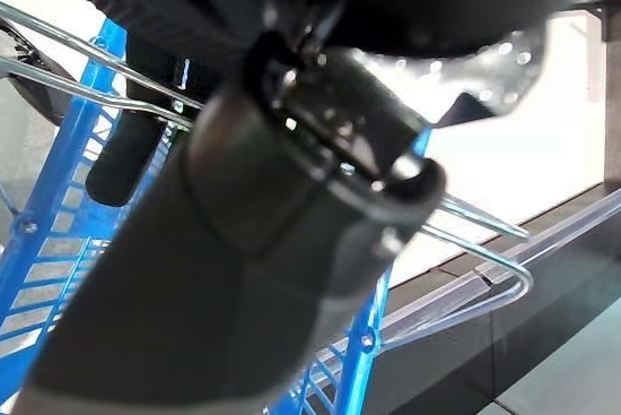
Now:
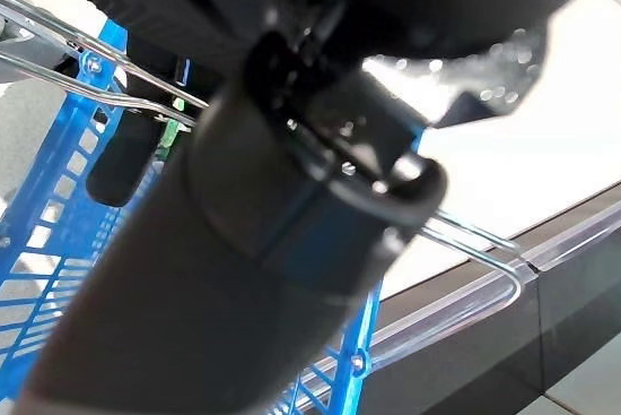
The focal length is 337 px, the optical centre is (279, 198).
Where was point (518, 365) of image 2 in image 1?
[471, 373]
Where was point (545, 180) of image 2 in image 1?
[502, 195]
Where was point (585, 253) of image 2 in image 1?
[535, 267]
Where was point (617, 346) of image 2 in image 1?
[563, 355]
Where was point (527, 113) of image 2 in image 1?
[488, 132]
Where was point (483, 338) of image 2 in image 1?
[439, 348]
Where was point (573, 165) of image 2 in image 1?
[528, 182]
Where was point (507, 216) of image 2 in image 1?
[466, 229]
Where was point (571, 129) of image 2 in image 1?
[528, 148]
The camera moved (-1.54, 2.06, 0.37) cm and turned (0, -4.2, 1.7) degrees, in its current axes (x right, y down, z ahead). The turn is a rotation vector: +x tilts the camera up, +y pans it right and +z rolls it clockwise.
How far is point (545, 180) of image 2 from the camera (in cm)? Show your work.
Match in image 1: (502, 195)
Lens distortion: small
With the camera's turn undone = (502, 195) rotated by (0, 4.2, -1.7) degrees = (539, 187)
Shift in y = 187 - 180 = 7 px, too small to triangulate
Depth by eye ~ 86.7 cm
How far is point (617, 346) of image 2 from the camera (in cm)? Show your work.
Match in image 1: (563, 355)
Lens distortion: too large to triangulate
Depth by eye ~ 78.5 cm
